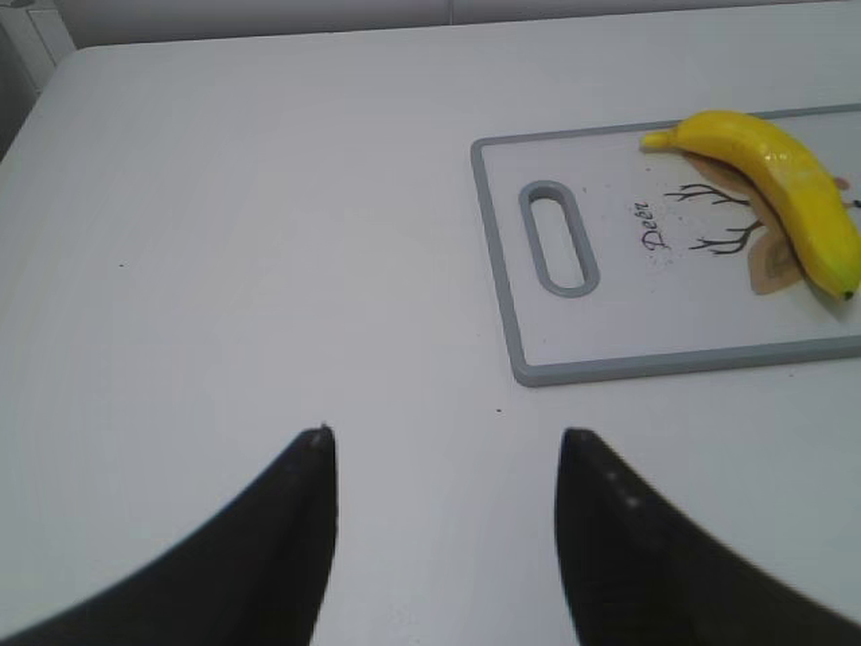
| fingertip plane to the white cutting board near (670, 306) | 288 mm |
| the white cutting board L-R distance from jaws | right 144 mm |
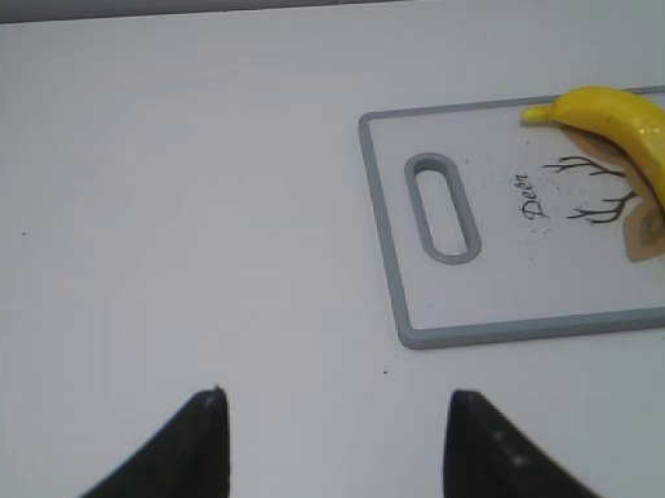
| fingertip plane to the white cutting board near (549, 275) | 288 mm |
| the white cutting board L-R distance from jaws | right 143 mm |
